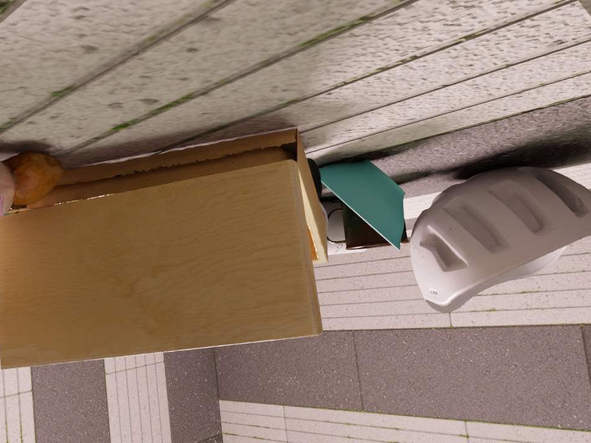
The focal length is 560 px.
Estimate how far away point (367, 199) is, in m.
0.55
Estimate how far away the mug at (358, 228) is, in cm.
78.0
